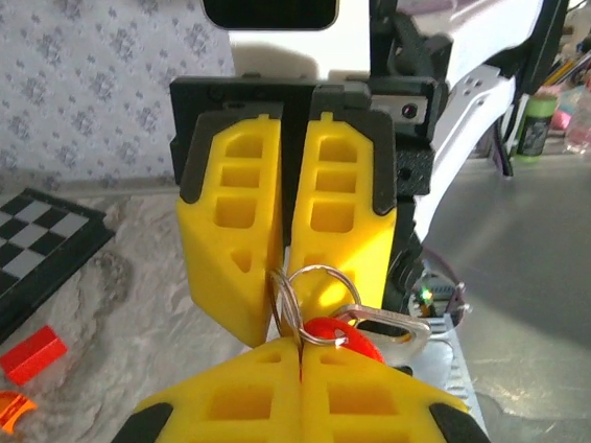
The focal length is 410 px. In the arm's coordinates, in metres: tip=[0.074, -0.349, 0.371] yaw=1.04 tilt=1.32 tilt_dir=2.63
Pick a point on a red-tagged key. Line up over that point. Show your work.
Red-tagged key: at (322, 327)
Spot straight below the gripper: (299, 362)
Offset right in the image ≈ 0.006 m
Offset up in the image ≈ 0.002 m
Image right, in the arm's axes = (cos(yaw), sin(yaw)) = (cos(1.04), sin(1.04)) = (0.506, 0.862)
Image up, in the arm's axes = (-sin(yaw), cos(yaw)) = (-0.862, 0.506)
Move = offset right × image right + offset up × image up = 0.006 × (0.506, 0.862) + 0.002 × (-0.862, 0.506) = (0.001, 0.006) m
Target = tip + move = (0.074, -0.349) + (0.001, 0.006) = (0.075, -0.343) m
Distance to move = √(0.001² + 0.006²) = 0.006 m
Lined up before moving (within 0.02 m)? 0.006 < 0.02, so yes
